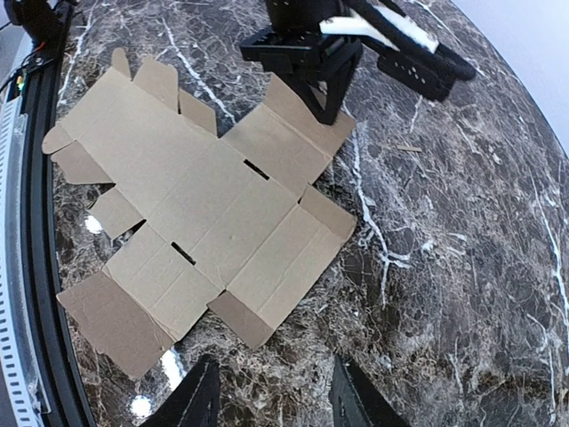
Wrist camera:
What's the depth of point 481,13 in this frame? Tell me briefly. Roughly 38.5 centimetres.
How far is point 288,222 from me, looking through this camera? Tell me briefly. About 28.6 centimetres from the camera.
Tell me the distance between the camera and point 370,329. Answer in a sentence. The depth is 25.6 centimetres.
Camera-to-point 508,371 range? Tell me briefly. Close to 23.4 centimetres.
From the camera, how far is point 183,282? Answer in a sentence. That's 26.9 centimetres.
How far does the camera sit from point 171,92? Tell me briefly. Somewhere near 32.5 centimetres.
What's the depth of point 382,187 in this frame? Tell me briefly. Around 29.8 centimetres.
